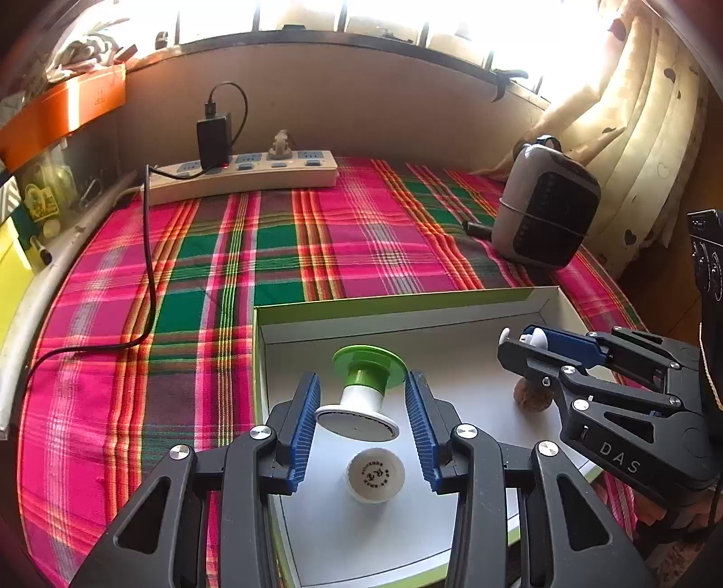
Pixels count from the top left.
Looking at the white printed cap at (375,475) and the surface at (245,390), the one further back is the surface at (245,390).
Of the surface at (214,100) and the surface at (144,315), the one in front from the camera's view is the surface at (144,315).
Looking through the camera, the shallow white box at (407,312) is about 171 mm away.
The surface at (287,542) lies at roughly 89 mm from the camera.
